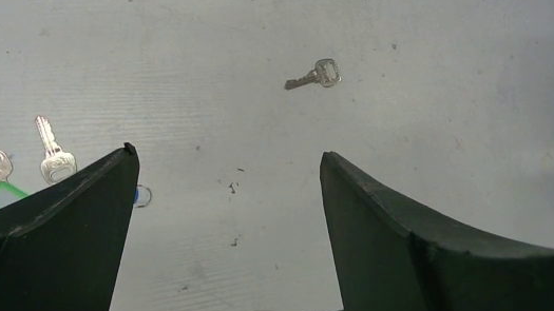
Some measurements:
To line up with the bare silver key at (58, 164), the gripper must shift left.
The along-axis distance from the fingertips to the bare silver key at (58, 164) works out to 81 millimetres.
